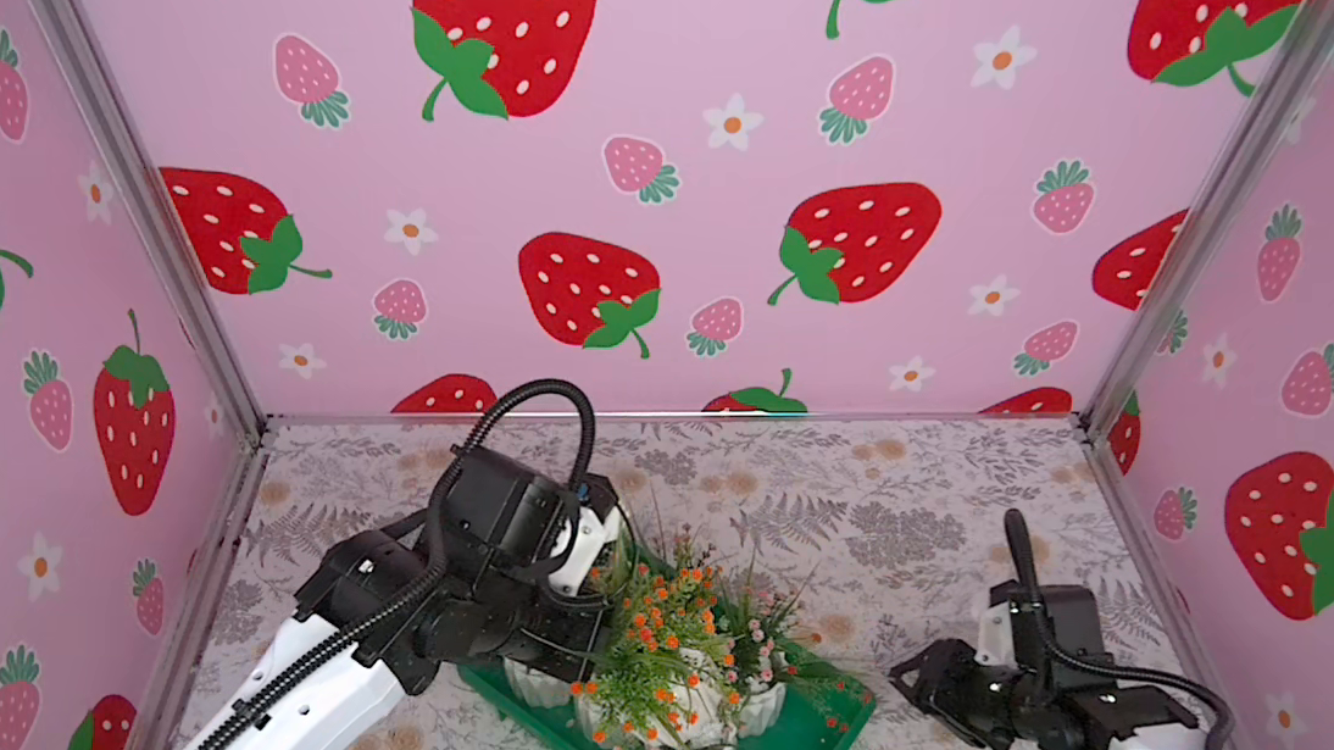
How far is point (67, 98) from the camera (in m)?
0.881
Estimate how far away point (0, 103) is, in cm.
78.5
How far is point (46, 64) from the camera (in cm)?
85.3
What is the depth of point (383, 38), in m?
0.889
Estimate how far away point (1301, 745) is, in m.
0.914
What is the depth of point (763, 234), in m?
1.061
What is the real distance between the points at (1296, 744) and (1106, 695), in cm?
45.8
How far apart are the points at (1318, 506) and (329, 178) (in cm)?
108.0
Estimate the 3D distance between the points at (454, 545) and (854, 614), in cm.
63.5
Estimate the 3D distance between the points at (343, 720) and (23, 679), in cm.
53.9
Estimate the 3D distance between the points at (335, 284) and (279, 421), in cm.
26.4
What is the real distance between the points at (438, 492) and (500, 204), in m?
0.588
